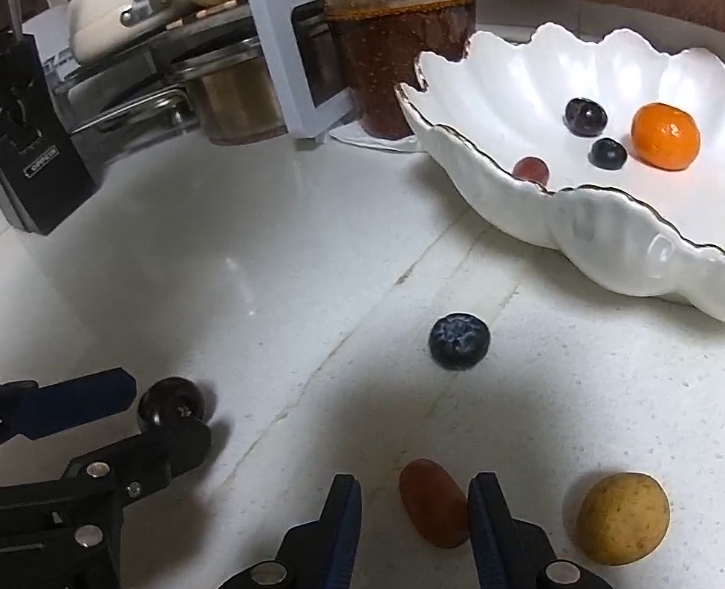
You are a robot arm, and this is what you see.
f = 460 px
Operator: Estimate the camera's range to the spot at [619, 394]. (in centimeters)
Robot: 13.9 centimeters, roughly.
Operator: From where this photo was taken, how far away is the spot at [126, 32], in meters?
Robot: Somewhere near 0.364 meters.
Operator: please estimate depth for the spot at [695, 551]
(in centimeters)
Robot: Somewhere near 9.2 centimeters.
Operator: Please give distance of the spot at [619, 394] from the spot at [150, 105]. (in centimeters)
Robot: It comes to 49.2 centimeters.
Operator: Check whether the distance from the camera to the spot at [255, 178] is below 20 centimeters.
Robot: No
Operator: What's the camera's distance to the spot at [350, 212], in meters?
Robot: Roughly 0.259 meters.
